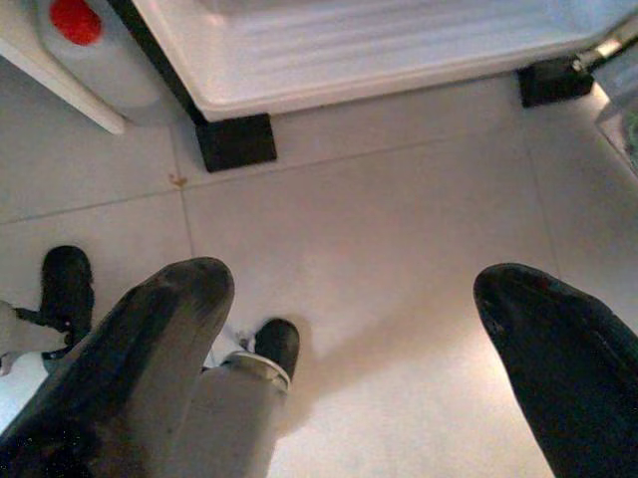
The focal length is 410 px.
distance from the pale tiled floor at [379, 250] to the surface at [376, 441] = 292 mm
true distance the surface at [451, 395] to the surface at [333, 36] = 572 mm
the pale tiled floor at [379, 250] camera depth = 644 mm
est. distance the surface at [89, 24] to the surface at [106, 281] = 368 mm
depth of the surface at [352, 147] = 657 mm
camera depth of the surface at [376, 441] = 612 mm
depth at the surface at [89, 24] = 415 mm
